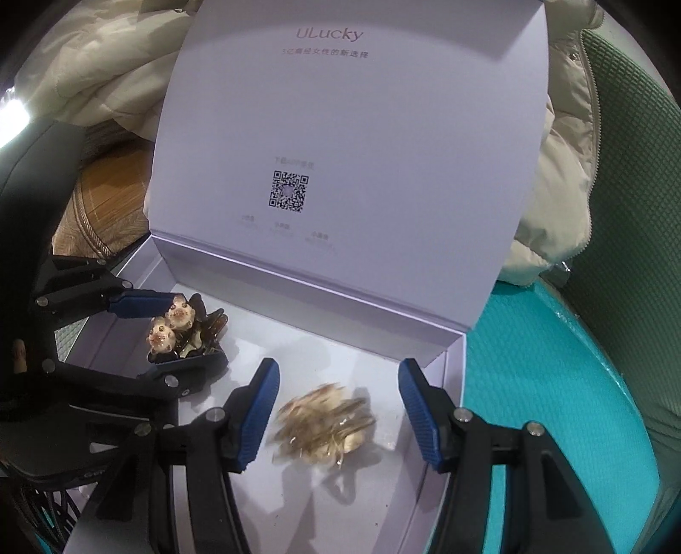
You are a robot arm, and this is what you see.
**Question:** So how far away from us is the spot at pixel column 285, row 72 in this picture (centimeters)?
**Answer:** ~9.2 cm

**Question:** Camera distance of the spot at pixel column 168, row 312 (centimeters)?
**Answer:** ~13.5 cm

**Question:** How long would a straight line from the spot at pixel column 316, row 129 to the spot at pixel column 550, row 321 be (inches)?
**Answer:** ~10.8 in

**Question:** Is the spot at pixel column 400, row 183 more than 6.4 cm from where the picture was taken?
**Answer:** yes

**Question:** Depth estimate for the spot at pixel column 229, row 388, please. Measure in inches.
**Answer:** ~6.0 in

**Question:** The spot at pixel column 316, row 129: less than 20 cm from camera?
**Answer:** yes

